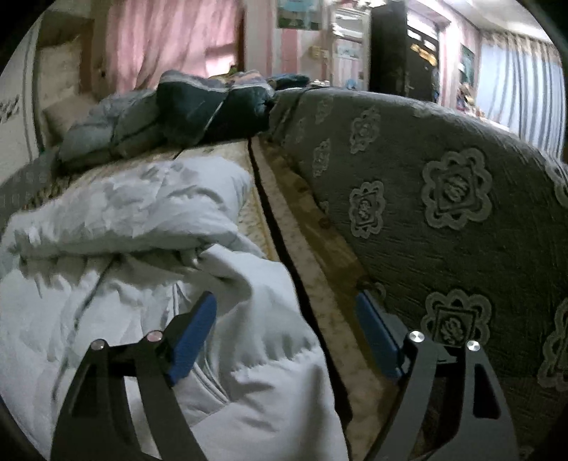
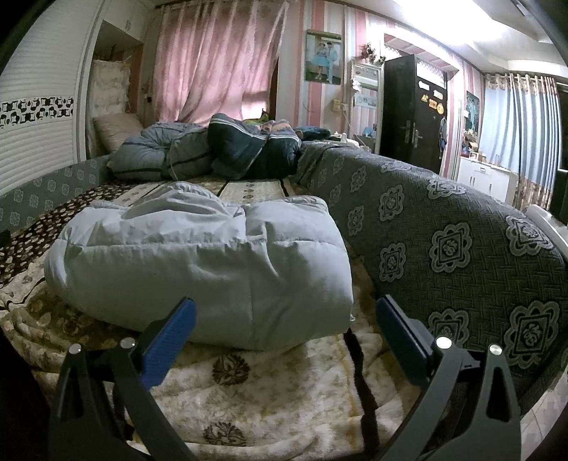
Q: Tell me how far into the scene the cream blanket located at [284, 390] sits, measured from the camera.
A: 20.8 cm
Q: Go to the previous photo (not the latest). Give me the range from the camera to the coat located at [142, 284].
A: 19.7 cm
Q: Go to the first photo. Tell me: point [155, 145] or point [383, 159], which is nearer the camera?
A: Point [383, 159]
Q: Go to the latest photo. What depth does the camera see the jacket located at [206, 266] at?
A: 23.7 cm
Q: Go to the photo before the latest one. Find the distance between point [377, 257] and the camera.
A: 23.8 cm
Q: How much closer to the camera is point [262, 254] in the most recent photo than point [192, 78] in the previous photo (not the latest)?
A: 58.5 cm
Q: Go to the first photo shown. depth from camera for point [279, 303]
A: 15.2 cm
